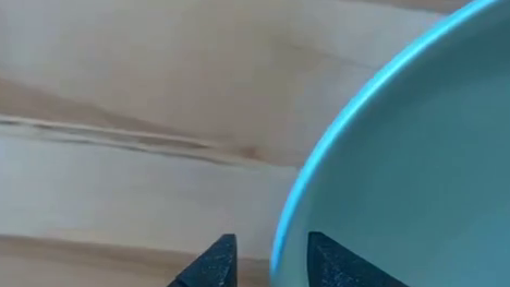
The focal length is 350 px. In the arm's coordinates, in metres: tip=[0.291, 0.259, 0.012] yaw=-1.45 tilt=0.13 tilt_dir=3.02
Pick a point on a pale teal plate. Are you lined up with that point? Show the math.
Pale teal plate: pixel (441, 199)
Spot straight below the gripper: (273, 239)
Error right in the image: about 0.057 m
Error up in the image: about 0.010 m
Image right, in the arm's axes = (cos(yaw), sin(yaw)) = (cos(-1.45), sin(-1.45)) = (0.121, -0.993)
Image up, in the arm's axes = (-sin(yaw), cos(yaw)) = (0.993, 0.121)
Move = error right * image right + error up * image up = 0.057 * (0.121, -0.993) + 0.010 * (0.993, 0.121) = (0.017, -0.055) m
Target = tip + move = (0.291, 0.259) + (0.017, -0.055) = (0.308, 0.204) m
Length of the move = sqrt(0.017^2 + (-0.055)^2) = 0.058 m
Lined up (within 0.02 m)? 0.058 >= 0.02, so no
